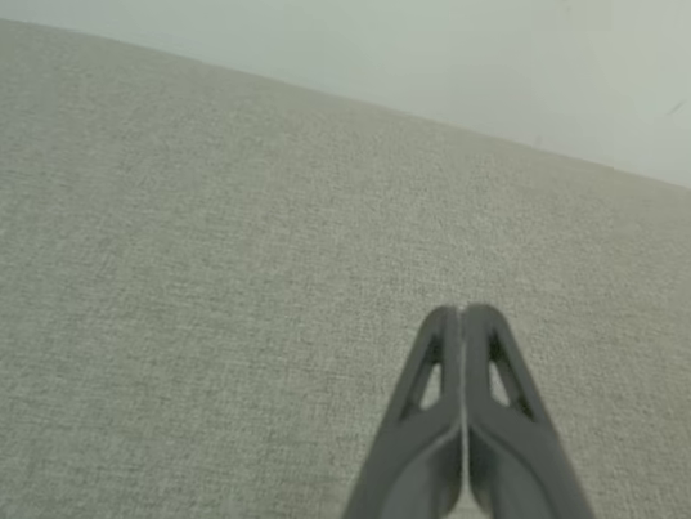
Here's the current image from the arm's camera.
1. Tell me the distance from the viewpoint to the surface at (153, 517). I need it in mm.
169 mm
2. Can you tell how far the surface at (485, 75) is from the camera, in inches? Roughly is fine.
23 in
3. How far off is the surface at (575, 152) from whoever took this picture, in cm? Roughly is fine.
62 cm
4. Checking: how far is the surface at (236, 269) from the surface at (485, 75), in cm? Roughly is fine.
42 cm
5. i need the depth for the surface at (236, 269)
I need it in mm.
241 mm
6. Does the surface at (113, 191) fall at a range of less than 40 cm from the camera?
Yes
